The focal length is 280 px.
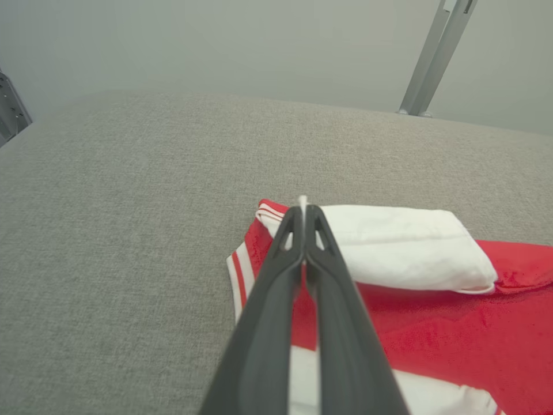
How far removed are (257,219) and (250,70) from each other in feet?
1.77

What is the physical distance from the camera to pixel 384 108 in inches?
27.02

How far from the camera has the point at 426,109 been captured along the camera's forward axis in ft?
2.25

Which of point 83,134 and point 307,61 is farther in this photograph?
point 307,61

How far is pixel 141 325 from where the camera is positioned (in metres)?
0.17

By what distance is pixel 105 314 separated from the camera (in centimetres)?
17.4

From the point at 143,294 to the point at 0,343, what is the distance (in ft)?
0.26

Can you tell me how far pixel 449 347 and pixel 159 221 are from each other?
0.712 feet

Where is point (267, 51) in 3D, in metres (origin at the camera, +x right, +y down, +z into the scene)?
(-0.019, -0.344, 0.604)

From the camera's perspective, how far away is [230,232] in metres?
0.22

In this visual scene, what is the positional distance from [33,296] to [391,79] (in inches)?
28.31

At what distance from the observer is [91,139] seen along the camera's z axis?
0.29m

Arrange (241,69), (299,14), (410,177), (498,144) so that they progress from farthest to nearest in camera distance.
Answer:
(241,69) → (299,14) → (498,144) → (410,177)

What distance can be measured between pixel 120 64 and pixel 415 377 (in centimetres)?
77.4

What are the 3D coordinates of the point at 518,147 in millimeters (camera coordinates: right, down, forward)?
(328, -82, 349)

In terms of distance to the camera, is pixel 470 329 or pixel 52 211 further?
pixel 52 211

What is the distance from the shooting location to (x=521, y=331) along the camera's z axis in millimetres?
172

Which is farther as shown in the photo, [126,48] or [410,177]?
[126,48]

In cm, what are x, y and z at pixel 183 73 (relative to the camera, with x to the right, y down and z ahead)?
(-21.3, -30.9, 64.6)

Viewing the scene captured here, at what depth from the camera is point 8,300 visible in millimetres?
177

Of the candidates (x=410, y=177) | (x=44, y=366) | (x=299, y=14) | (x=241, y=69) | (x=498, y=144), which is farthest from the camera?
(x=241, y=69)

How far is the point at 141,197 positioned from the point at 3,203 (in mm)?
113

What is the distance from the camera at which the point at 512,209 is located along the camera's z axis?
250 mm
